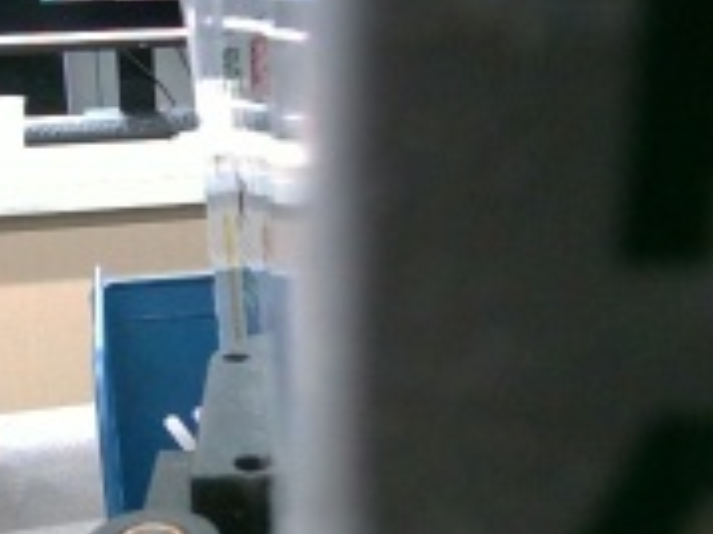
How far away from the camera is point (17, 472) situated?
1847mm

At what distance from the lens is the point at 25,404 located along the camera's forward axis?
4.695 feet

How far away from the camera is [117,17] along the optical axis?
168.4 cm

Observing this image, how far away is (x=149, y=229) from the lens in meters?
1.402

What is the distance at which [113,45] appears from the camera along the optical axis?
170.2cm

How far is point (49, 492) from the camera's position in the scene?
1.783 meters
